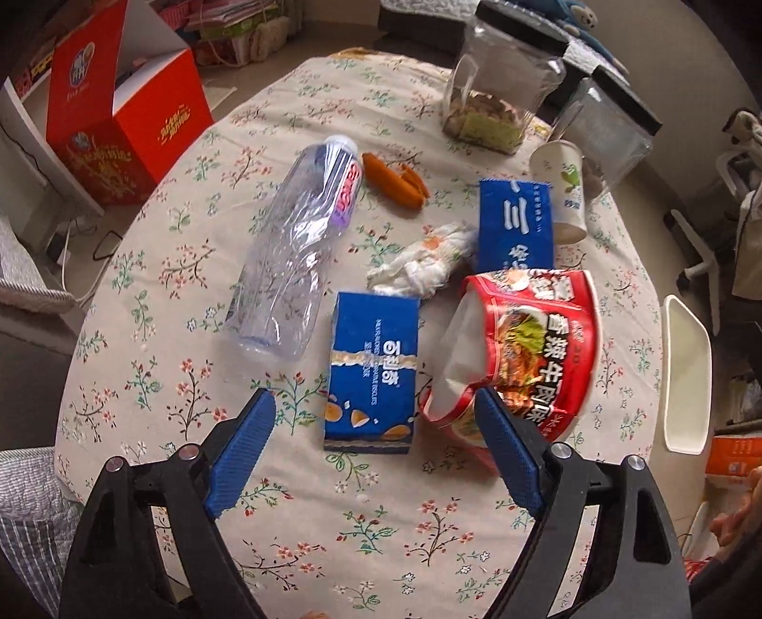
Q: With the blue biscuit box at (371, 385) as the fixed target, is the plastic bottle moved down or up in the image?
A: down
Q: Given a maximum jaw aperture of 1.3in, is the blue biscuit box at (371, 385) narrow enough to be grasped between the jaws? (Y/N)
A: N.
